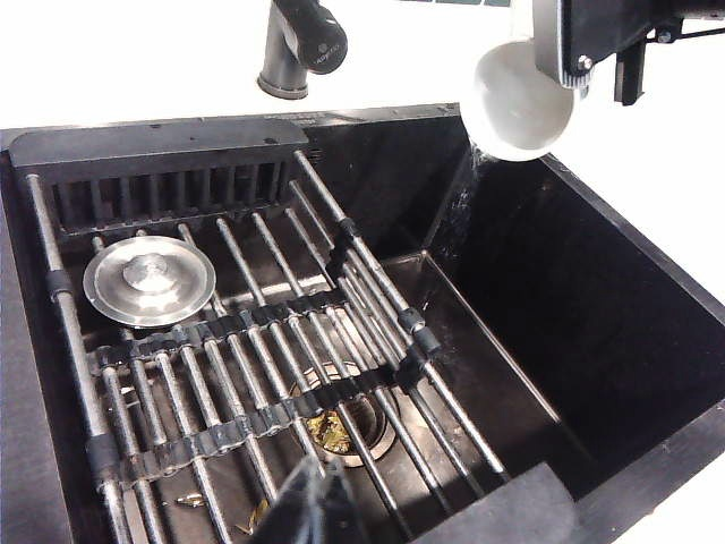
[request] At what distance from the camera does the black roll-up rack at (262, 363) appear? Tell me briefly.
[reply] 36.3 cm from the camera.
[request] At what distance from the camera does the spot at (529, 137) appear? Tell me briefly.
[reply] 37.6 cm from the camera.
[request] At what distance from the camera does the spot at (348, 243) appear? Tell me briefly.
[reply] 38.8 cm from the camera.
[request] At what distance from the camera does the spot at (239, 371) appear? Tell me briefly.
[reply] 36.2 cm from the camera.
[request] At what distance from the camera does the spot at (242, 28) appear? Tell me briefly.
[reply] 49.6 cm from the camera.
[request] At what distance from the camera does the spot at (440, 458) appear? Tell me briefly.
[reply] 49.7 cm from the camera.
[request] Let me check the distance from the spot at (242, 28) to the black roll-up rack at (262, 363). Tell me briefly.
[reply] ~33.0 cm
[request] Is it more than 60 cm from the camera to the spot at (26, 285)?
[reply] No.
